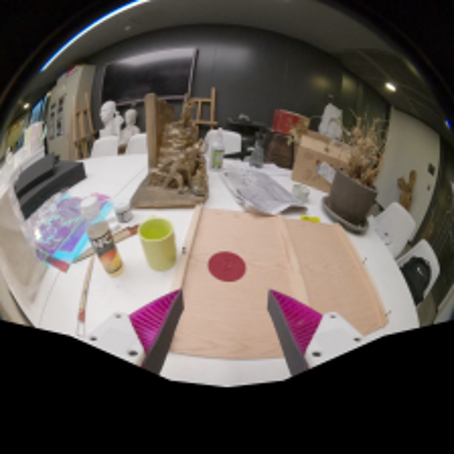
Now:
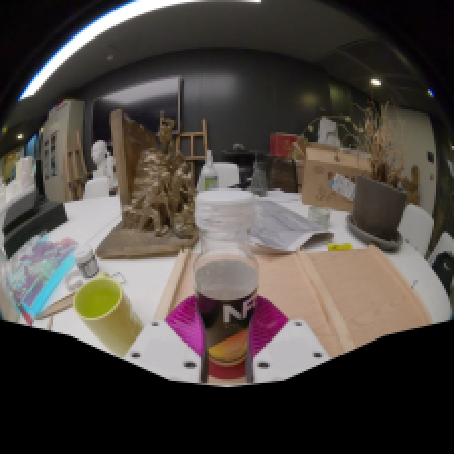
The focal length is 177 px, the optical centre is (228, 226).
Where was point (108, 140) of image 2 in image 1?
[117, 101]
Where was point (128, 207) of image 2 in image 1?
[155, 170]
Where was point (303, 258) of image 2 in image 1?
[279, 220]
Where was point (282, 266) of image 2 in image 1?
[264, 223]
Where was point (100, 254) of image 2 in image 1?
[133, 204]
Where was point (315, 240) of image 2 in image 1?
[292, 210]
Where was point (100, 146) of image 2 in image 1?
[109, 107]
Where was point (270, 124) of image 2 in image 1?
[277, 100]
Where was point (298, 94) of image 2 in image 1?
[310, 78]
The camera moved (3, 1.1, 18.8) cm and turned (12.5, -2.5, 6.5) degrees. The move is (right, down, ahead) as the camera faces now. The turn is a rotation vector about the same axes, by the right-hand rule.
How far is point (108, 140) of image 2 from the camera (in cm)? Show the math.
Same point in image 1: (117, 101)
Lens distortion: too large to triangulate
Estimated depth ~ 190.7 cm
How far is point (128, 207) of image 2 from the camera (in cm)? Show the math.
Same point in image 1: (155, 170)
Lens distortion: too large to triangulate
Estimated depth ~ 45.3 cm
